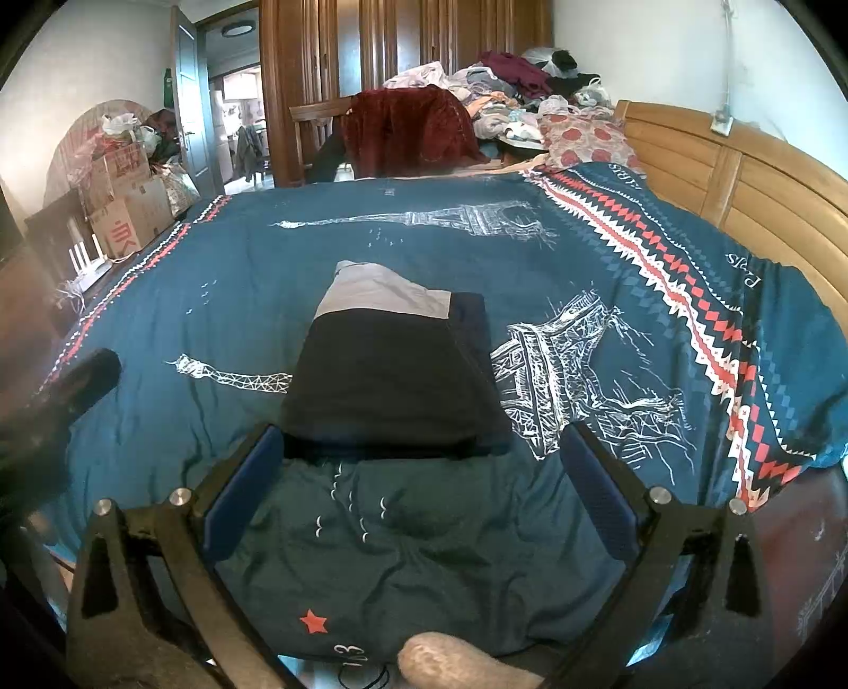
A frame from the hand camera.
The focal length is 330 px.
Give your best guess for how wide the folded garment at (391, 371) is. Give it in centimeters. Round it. Around 24 cm, I'd say.
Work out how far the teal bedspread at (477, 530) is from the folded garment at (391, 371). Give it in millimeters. Roughly 197 mm.
